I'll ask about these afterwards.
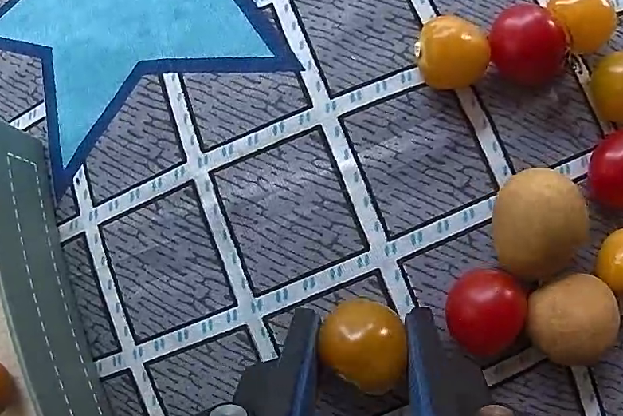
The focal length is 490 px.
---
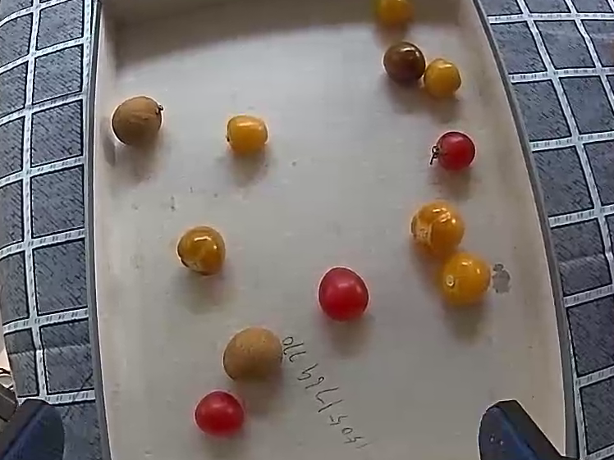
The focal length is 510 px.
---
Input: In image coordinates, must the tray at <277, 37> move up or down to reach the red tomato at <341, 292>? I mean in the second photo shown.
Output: Down
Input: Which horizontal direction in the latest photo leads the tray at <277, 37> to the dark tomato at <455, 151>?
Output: Right
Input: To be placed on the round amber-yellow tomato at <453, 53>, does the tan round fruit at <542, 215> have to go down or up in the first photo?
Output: Up
